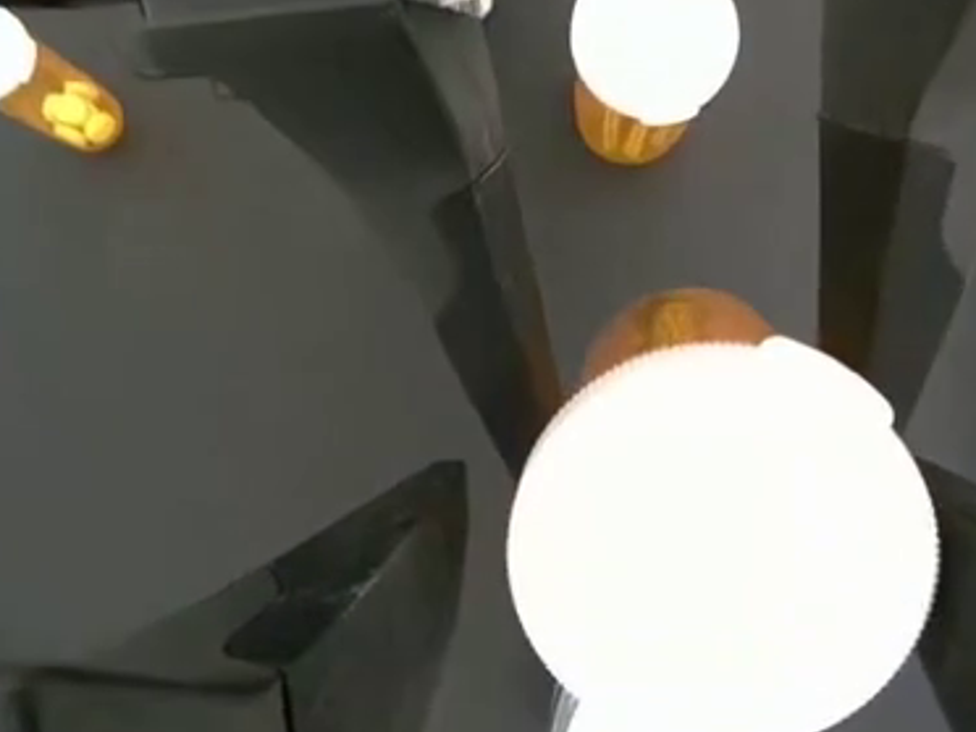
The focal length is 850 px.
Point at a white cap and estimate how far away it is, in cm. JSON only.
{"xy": [722, 536], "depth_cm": 9.0}
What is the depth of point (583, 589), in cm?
9.2
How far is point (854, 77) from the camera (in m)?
0.112
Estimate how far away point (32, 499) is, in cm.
27.7
